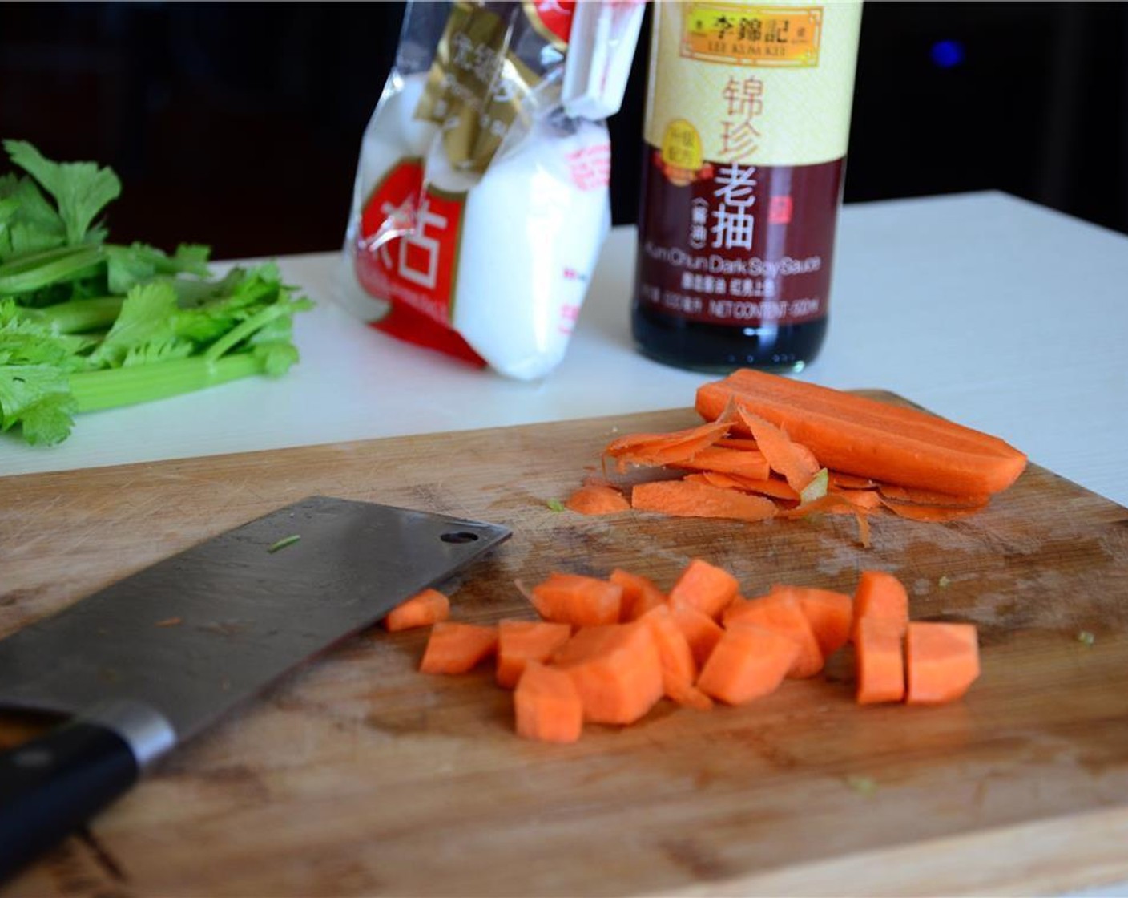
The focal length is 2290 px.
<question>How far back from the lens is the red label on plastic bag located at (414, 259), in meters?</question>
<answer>about 0.896 meters</answer>
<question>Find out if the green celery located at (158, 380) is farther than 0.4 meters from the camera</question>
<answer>yes</answer>
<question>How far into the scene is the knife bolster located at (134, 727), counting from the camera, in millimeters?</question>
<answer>about 620 millimeters</answer>
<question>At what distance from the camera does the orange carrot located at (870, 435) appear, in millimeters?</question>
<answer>about 792 millimeters</answer>
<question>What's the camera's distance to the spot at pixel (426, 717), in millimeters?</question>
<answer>about 659 millimeters</answer>
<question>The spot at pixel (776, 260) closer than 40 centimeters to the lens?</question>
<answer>no</answer>
